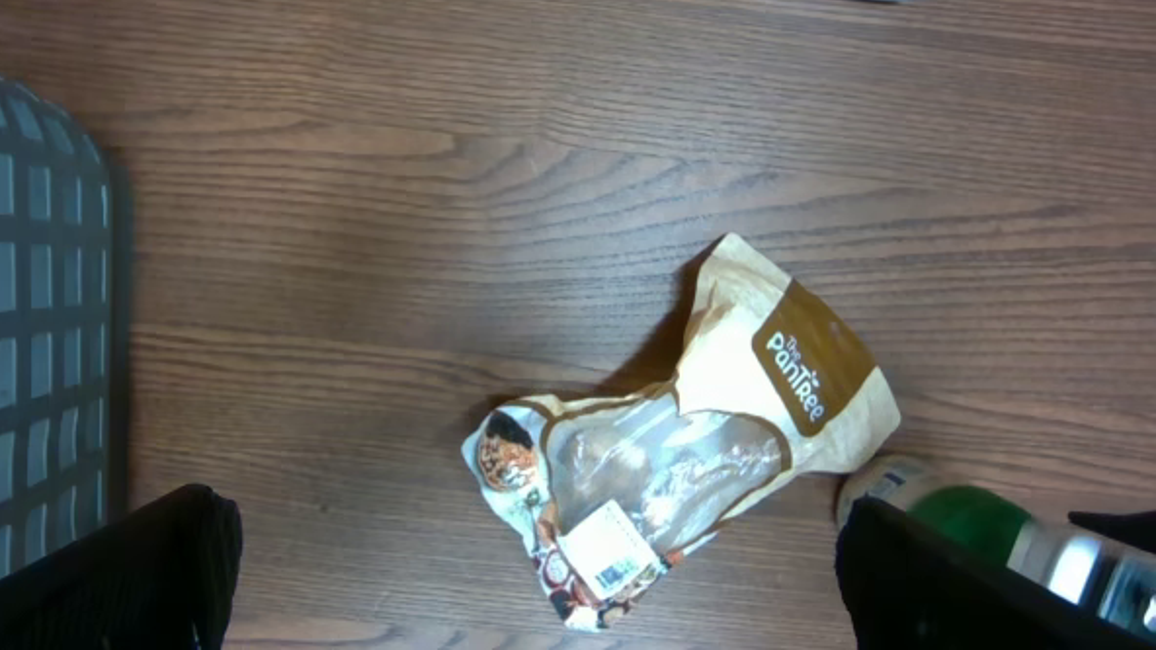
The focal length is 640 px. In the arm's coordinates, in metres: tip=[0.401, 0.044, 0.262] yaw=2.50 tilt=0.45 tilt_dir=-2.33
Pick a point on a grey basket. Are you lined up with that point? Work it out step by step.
Grey basket: at (12, 330)
Going straight down, the gripper lands at: (505, 354)
Offset right in the picture ≈ -0.188 m
Offset up in the picture ≈ 0.018 m
Picture right, in the arm's axes = (cos(yaw), sin(yaw)) = (cos(2.50), sin(2.50)) = (-0.801, 0.598)
Picture up, in the arm's axes = (-sin(yaw), cos(yaw)) = (-0.598, -0.801)
Move = offset right × picture right + offset up × picture up = -0.188 × (-0.801, 0.598) + 0.018 × (-0.598, -0.801) = (0.140, -0.127) m
Goal = tip + move = (0.401, 0.044) + (0.140, -0.127) = (0.541, -0.083) m
Length of the move = √(0.140² + (-0.127)²) = 0.189 m
Lined up (within 0.02 m)? 0.189 ≥ 0.02, so no
